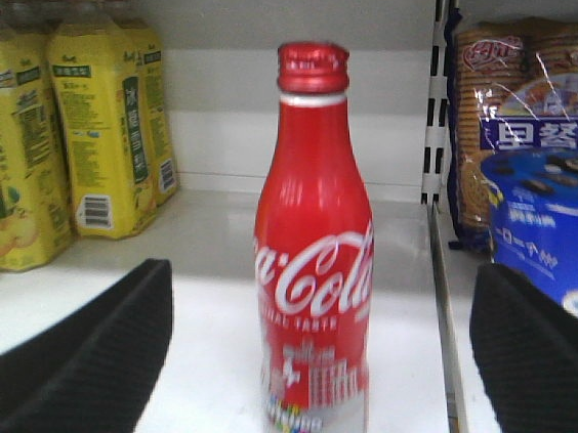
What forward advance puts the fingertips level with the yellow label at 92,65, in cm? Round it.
Roughly 30 cm ahead of the tips.
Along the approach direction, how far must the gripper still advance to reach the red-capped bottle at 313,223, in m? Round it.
The red-capped bottle at 313,223: 0.07 m.
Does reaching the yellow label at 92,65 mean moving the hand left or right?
My answer: left.
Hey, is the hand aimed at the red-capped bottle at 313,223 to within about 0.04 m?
Yes
